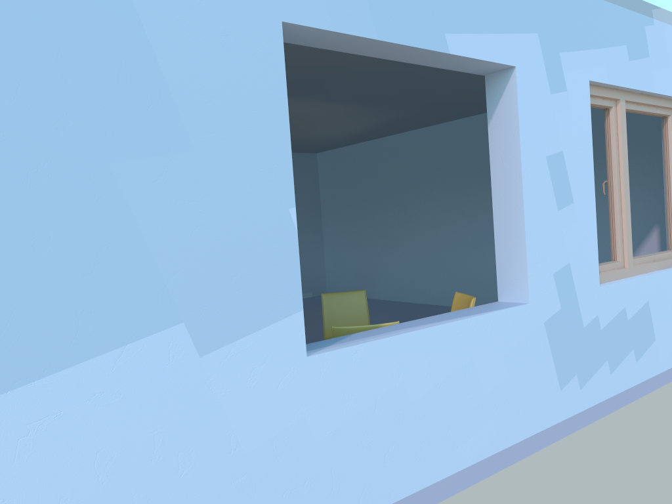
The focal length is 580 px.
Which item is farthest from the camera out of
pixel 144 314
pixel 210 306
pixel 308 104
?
pixel 308 104

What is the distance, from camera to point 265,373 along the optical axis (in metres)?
2.11

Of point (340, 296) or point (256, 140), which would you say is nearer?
point (256, 140)

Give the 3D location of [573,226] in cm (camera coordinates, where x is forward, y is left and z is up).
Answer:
(342, -140, 15)

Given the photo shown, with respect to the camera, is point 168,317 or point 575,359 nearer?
point 168,317

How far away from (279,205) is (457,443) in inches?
57.9

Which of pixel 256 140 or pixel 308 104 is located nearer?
pixel 256 140

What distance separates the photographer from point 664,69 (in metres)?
4.21

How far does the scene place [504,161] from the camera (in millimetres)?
3185

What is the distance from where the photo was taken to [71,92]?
1.71m

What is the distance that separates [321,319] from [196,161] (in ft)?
18.8

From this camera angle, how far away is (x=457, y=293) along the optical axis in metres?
3.92

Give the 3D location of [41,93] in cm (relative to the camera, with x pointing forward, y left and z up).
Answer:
(166, 84, 45)

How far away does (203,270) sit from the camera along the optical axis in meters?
1.96

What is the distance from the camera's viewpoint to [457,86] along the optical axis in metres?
5.81

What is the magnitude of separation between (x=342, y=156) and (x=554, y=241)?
21.8 ft

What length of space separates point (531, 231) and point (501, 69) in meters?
0.88

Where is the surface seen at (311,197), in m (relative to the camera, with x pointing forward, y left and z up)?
(10.14, 0.43, 0.94)

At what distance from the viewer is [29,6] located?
5.38 ft

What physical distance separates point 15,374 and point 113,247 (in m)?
0.44

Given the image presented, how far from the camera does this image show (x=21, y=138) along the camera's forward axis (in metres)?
1.62

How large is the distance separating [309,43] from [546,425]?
2369 mm

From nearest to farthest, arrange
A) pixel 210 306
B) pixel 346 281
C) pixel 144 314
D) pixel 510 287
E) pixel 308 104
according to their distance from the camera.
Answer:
pixel 144 314
pixel 210 306
pixel 510 287
pixel 308 104
pixel 346 281
